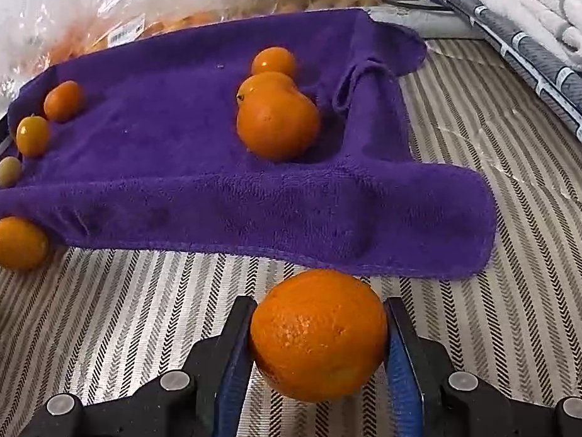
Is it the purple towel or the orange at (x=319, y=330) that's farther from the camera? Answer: the purple towel
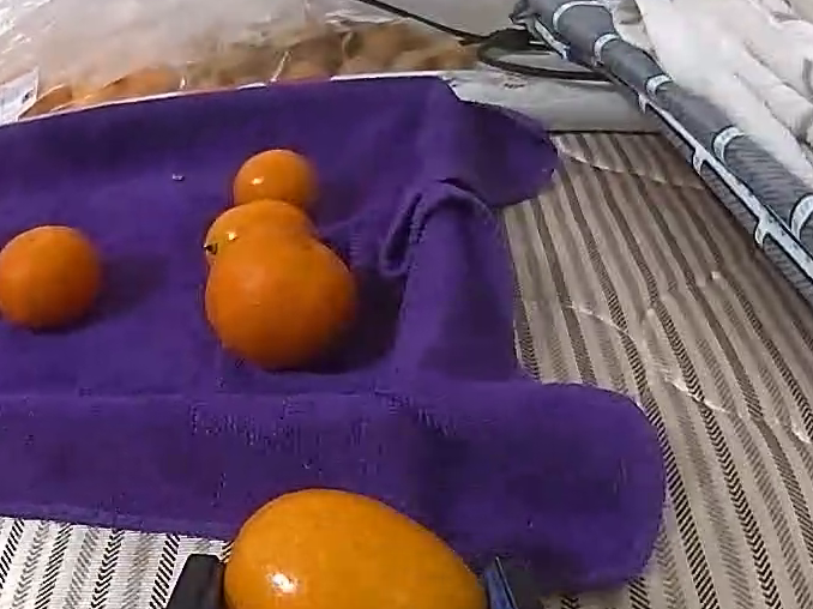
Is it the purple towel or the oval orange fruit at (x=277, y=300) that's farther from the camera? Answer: the oval orange fruit
